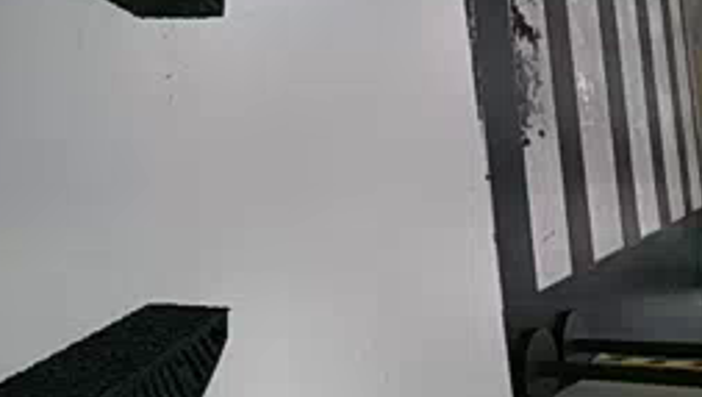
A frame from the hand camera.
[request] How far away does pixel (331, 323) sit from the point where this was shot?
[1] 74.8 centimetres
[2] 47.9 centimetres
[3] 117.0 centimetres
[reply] [2]
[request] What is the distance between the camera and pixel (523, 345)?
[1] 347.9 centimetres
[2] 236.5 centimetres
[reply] [2]
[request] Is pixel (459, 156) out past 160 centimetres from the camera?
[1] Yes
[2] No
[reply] [2]
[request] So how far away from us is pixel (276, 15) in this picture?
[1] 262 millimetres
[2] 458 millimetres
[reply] [2]
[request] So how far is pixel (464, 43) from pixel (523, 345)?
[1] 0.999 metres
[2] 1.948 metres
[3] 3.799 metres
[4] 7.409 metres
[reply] [2]
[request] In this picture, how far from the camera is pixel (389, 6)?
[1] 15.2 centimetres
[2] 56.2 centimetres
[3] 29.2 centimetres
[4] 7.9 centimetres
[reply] [2]
